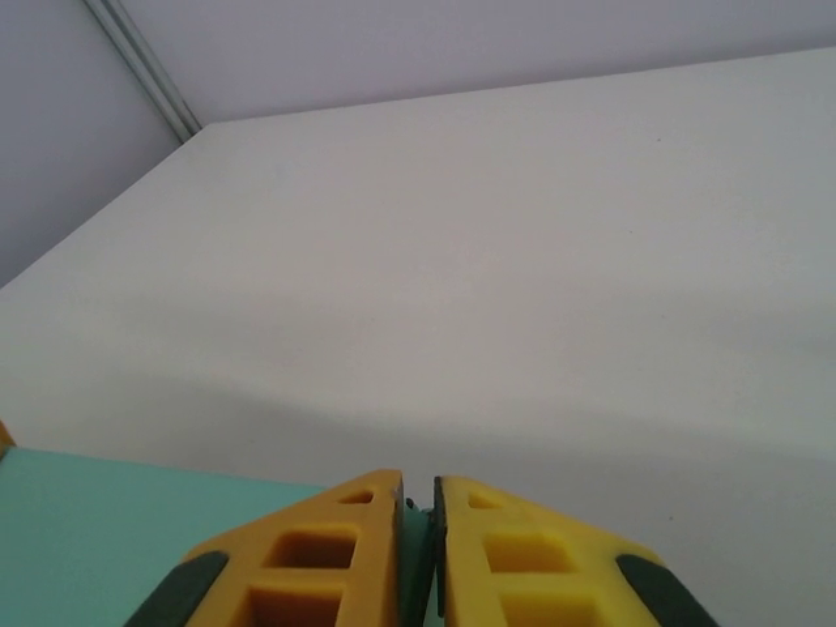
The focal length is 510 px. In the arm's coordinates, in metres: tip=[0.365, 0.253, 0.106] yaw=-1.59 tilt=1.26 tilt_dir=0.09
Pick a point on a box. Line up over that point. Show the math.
Box: at (92, 524)
Where the gripper would land: below the picture
Gap right in the picture ≈ -0.089 m
Gap up in the picture ≈ 0.010 m
Picture right, in the arm's axes = (cos(yaw), sin(yaw)) = (cos(-1.59), sin(-1.59)) = (-0.019, -1.000)
Picture up, in the arm's axes = (-sin(yaw), cos(yaw)) = (1.000, -0.019)
Move = gap right × picture right + gap up × picture up = -0.089 × (-0.019, -1.000) + 0.010 × (1.000, -0.019) = (0.012, 0.089) m
Target = tip + move = (0.365, 0.253) + (0.012, 0.089) = (0.377, 0.342) m
Length of the move = √(0.012² + 0.089²) = 0.090 m
Already lined up (within 0.02 m)? 0.090 ≥ 0.02, so no
